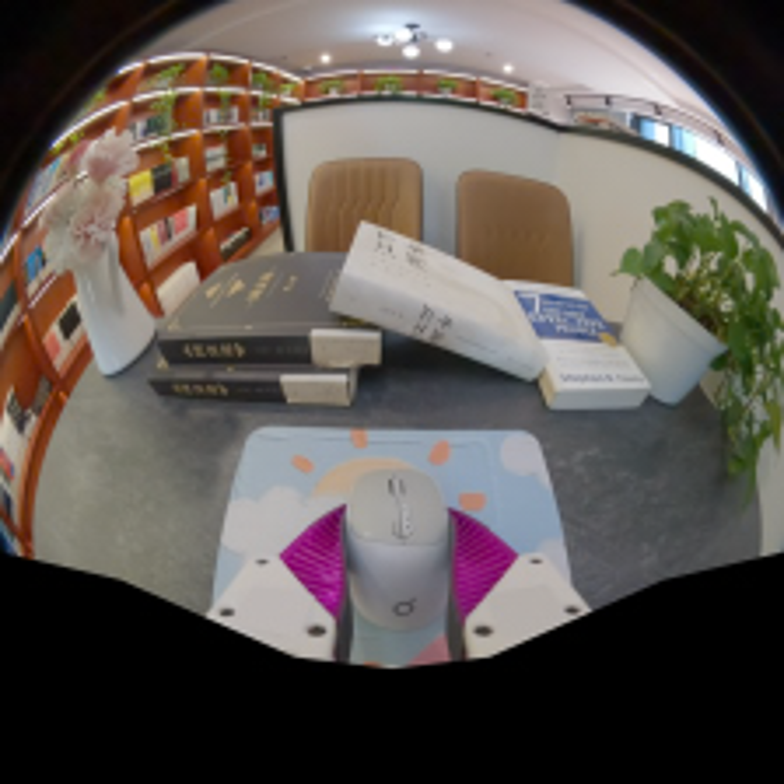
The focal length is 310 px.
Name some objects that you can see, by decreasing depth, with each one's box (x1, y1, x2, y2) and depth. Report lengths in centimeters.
- brown chair: [304, 158, 424, 252]; 90.6 cm
- brown chair: [458, 172, 574, 287]; 74.5 cm
- white book: [504, 280, 651, 410]; 26.8 cm
- thick black book: [158, 256, 382, 368]; 26.7 cm
- thick black book: [147, 357, 357, 406]; 25.9 cm
- white book: [329, 224, 546, 382]; 23.8 cm
- light blue mouse pad: [214, 427, 570, 665]; 22.2 cm

